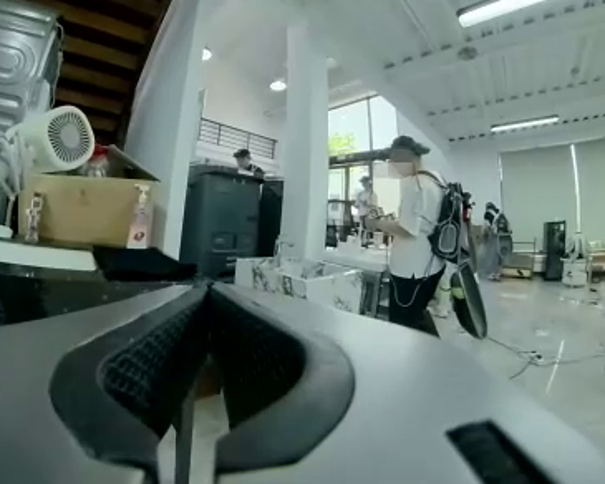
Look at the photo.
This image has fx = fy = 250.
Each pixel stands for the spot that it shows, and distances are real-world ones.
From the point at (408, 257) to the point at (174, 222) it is 126 cm.
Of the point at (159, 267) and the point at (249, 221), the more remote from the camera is the point at (249, 221).
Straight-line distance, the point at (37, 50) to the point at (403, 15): 282 cm.
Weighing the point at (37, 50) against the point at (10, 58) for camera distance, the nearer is the point at (10, 58).
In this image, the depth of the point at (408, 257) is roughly 145 cm.
